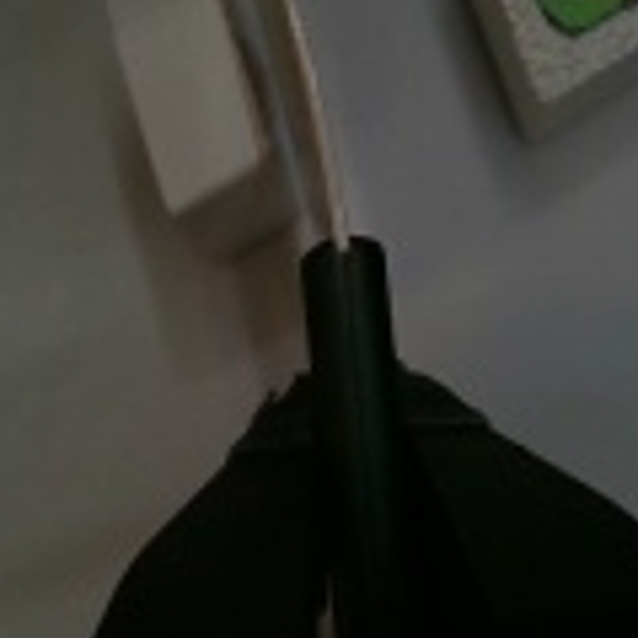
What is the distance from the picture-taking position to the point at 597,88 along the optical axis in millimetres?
176

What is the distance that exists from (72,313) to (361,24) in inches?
3.36

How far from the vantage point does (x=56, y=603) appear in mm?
193

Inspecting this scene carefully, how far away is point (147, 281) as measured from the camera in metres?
0.198

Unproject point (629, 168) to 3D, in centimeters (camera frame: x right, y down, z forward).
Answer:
(6.9, -2.5, 18.5)

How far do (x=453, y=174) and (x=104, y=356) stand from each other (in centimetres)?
8.7

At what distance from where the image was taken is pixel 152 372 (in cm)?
19.5

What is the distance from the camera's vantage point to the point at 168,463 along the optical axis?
19.2 cm

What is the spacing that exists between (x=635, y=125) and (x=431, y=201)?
0.152 ft

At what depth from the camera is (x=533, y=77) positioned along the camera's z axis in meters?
0.168

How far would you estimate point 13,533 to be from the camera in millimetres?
197

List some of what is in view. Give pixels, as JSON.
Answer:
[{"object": "black handle", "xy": [351, 517]}]

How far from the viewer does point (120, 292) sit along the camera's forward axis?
19.8cm

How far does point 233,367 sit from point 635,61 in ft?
0.326

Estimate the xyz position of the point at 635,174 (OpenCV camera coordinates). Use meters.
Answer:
(0.070, -0.024, 0.185)
